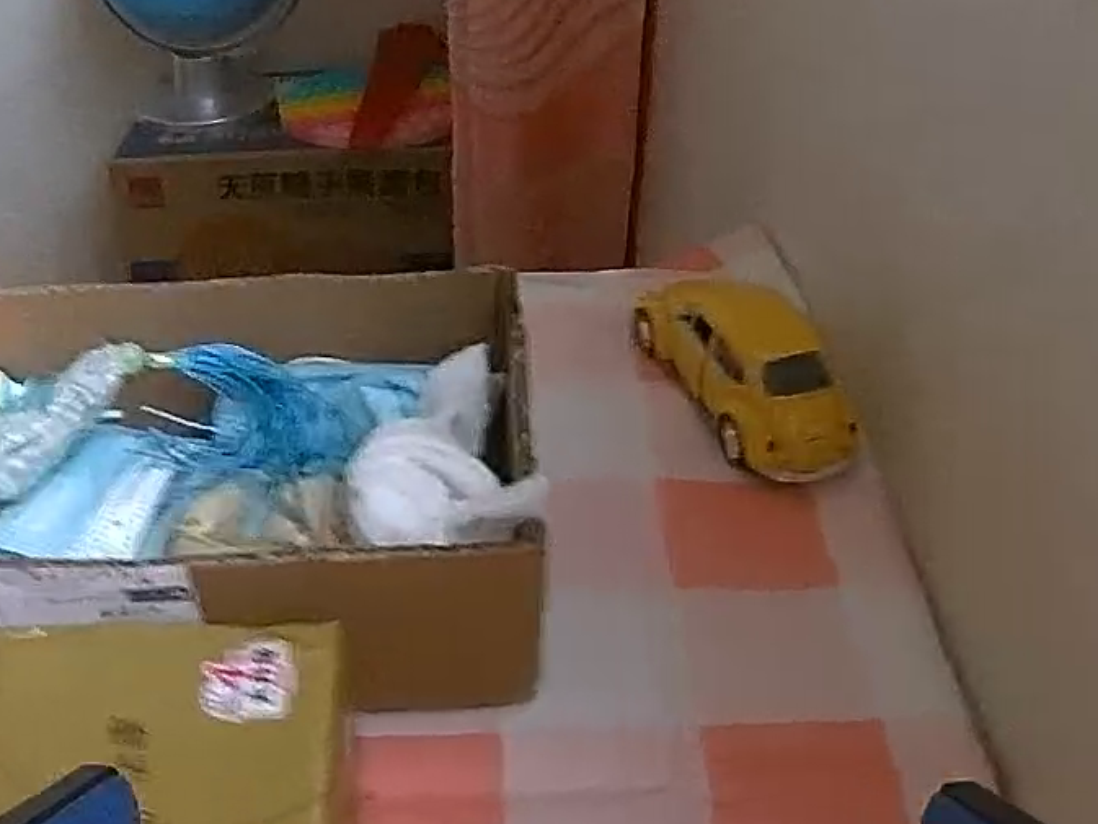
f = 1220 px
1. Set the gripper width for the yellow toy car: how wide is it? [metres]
0.049
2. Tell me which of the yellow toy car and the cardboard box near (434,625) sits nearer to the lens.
cardboard box
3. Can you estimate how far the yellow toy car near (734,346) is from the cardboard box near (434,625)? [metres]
0.171
